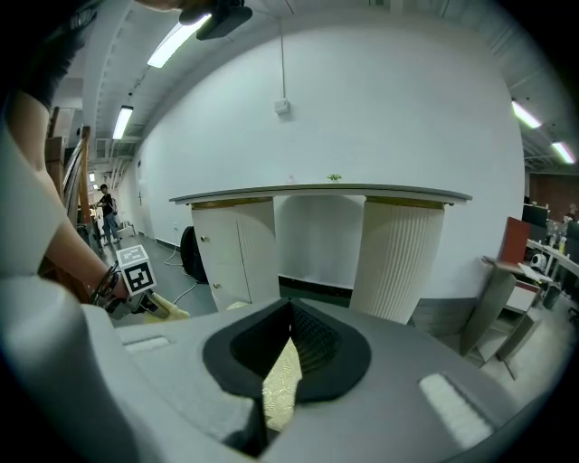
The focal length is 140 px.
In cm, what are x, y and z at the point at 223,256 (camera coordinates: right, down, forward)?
(-26.7, 9.7, 50.8)

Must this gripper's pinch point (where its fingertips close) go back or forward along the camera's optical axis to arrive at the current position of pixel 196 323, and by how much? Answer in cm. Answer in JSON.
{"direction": "back", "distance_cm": 4.7}

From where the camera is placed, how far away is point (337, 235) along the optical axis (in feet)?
2.77

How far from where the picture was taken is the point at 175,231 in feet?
5.22

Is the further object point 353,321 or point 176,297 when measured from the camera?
point 176,297

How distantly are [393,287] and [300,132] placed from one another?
3.019ft

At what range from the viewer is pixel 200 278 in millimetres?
1099

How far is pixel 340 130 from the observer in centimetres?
65.8

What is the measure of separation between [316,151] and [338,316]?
86.5 centimetres

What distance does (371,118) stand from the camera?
0.57 meters

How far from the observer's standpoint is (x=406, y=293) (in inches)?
13.65

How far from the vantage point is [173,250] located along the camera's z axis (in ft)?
5.70

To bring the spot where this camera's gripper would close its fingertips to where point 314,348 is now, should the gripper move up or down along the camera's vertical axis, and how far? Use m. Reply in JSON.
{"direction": "down", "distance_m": 0.022}

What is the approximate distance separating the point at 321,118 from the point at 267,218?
692 mm

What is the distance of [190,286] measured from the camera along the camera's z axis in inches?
40.91

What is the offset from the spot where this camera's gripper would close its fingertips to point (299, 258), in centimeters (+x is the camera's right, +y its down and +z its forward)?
(7.7, 13.9, 88.2)

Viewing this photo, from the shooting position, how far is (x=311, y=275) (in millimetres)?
992

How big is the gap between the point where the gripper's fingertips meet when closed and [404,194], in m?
0.34

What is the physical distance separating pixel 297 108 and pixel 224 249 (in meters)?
0.93

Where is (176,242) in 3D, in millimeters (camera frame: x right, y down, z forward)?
(-1652, 158, 1657)

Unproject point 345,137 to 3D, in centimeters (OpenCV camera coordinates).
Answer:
(31.4, -54.0, 66.3)

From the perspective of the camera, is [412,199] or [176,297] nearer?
[412,199]

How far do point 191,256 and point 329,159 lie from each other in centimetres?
138.9

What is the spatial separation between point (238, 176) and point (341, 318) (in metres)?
1.11

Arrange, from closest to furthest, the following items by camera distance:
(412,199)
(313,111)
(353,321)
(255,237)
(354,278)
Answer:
(353,321)
(412,199)
(255,237)
(313,111)
(354,278)

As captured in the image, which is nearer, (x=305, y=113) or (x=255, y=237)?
(x=255, y=237)

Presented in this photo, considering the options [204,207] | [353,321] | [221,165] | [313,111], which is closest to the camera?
[353,321]
